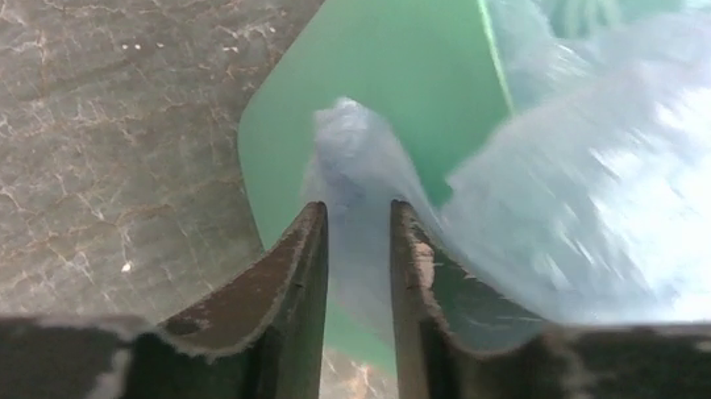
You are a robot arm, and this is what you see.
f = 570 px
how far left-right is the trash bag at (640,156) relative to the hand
Right by 5.5 cm
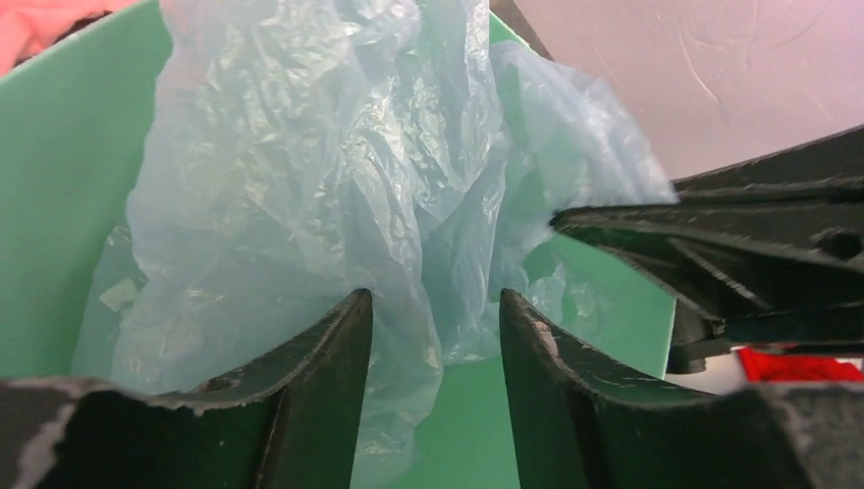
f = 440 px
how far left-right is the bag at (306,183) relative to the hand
Left by 3.8 cm
